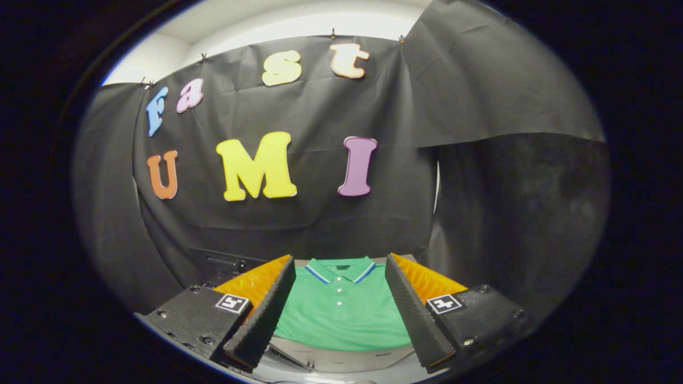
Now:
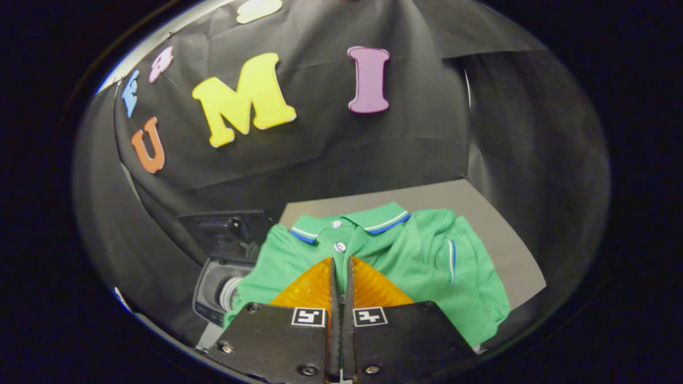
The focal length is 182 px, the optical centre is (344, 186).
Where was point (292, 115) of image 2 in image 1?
[294, 192]
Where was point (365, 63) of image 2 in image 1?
[356, 152]
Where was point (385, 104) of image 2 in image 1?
[367, 189]
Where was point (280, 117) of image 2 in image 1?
[284, 191]
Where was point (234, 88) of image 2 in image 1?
[252, 157]
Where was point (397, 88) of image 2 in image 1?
[379, 174]
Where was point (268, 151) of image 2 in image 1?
[270, 214]
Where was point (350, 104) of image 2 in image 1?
[339, 188]
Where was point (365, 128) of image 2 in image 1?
[349, 206]
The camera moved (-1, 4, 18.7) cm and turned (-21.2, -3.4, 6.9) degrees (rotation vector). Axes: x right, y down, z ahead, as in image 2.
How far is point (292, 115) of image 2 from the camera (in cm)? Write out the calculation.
Same point in image 1: (294, 192)
Lens distortion: too large to triangulate
Depth by eye ≈ 55.8 cm
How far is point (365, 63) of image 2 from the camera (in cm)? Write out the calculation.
Same point in image 1: (356, 152)
Lens distortion: too large to triangulate
Depth by eye ≈ 47.0 cm
